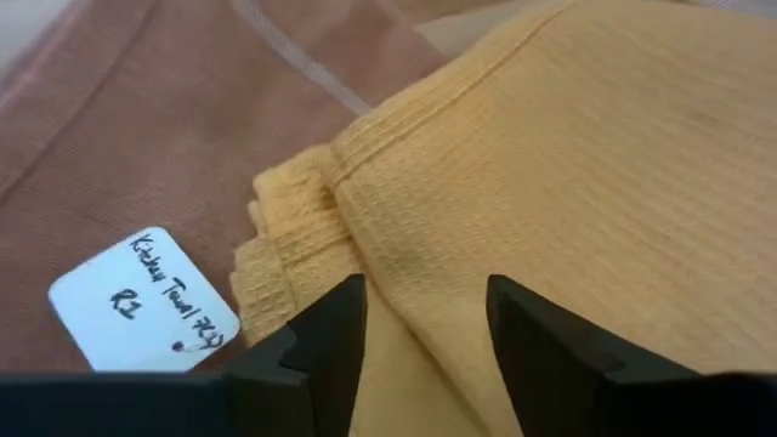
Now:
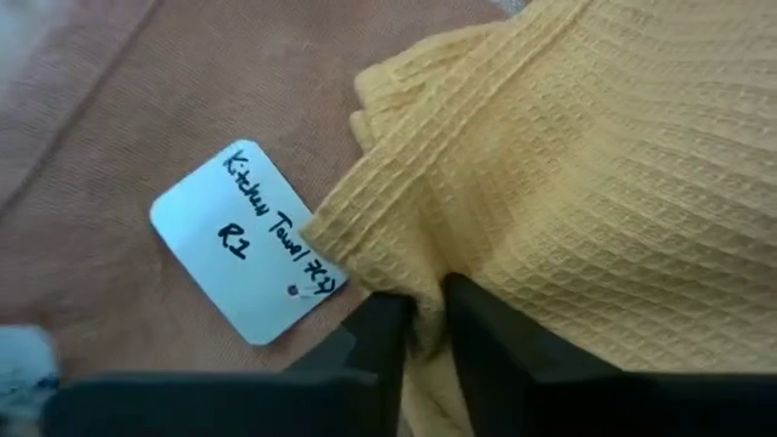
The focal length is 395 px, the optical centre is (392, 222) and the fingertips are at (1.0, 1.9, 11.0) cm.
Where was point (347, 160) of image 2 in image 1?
[244, 239]
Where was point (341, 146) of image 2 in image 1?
[240, 228]
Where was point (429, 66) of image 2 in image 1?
[311, 167]
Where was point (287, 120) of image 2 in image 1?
[192, 208]
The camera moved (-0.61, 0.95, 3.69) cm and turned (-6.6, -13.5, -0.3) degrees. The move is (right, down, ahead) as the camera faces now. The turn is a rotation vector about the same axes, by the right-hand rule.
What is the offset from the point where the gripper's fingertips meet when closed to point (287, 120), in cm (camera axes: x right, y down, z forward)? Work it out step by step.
Match in image 1: (192, 208)
Lens distortion: small
Without the rotation = (192, 208) rotated by (6.6, 13.5, 0.3) degrees = (297, 164)
Shift in y = 164 - 120 = 44 px
Pixels from centre = 164 - 222 = -58 px
Depth = (focal length * move down - pixels from centre * move ahead) / shift = (395 * 0.95 - (-58) * 3.69) / 44 = (375.25 - (-214.02)) / 44 = 589.27 / 44 = 13.4 cm
Right of the camera = (x - centre x) * depth / focal length = (287 - 392) * 13.4 / 395 = -3.6 cm
Down from the camera = (y - centre y) * depth / focal length = (120 - 222) * 13.4 / 395 = -3.5 cm
From the fingertips = (right, down, depth) - fingertips = (-3.6, -3.5, 13.4) - (1.0, 1.9, 11.0) = (-4.6, -5.4, 2.4) cm
Between the fingers? no
